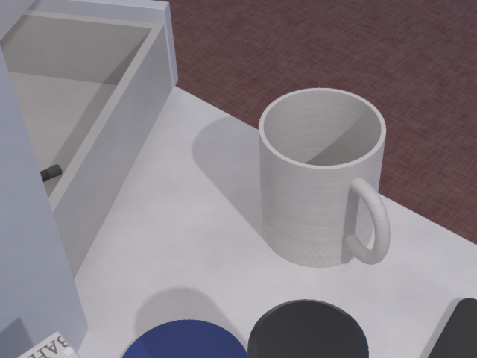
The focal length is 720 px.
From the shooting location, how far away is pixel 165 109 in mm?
653

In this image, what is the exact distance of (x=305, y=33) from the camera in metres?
2.266

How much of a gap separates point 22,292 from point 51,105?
0.286 m

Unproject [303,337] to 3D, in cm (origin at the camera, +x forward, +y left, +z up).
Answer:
(31.6, -2.9, -6.9)

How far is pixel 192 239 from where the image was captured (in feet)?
1.768

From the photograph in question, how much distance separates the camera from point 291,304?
1.080 ft

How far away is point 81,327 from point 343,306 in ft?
0.574

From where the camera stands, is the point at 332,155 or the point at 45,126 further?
the point at 45,126

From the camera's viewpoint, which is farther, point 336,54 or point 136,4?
point 336,54

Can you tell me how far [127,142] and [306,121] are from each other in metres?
0.142

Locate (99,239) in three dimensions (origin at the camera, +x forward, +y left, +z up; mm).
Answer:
(542, 104, -46)

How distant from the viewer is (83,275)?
0.518 m

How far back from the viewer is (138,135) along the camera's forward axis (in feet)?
1.917

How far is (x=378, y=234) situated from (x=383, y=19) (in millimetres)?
1971

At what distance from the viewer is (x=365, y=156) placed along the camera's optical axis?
45.5 centimetres

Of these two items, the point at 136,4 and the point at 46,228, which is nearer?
the point at 46,228

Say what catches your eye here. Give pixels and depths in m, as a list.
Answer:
- mug (323, 197): 0.465 m

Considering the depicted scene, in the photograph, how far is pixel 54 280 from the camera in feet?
1.383
